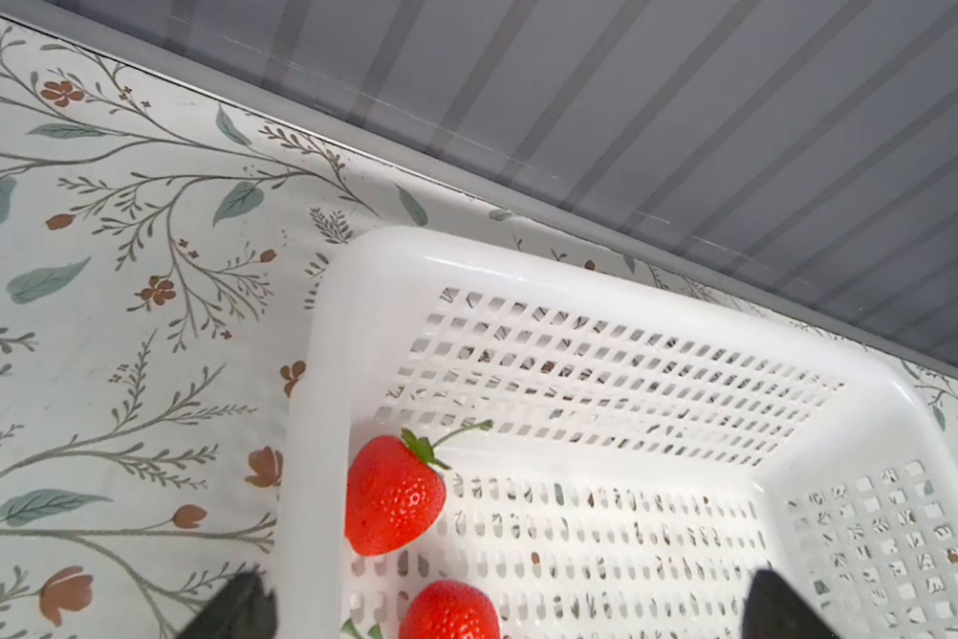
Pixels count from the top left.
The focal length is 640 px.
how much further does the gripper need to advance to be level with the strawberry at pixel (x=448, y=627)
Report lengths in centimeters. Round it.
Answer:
9 centimeters
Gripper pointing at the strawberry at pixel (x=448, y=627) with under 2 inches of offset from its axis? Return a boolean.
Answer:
false
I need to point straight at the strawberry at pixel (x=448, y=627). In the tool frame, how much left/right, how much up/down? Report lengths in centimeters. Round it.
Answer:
2 centimeters to the left / 13 centimeters down
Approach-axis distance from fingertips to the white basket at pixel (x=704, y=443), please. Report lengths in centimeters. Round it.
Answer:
21 centimeters
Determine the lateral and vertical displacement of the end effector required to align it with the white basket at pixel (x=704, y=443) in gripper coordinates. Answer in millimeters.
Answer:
111 millimeters to the right / 167 millimeters down
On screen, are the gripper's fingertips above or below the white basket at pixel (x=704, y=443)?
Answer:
below
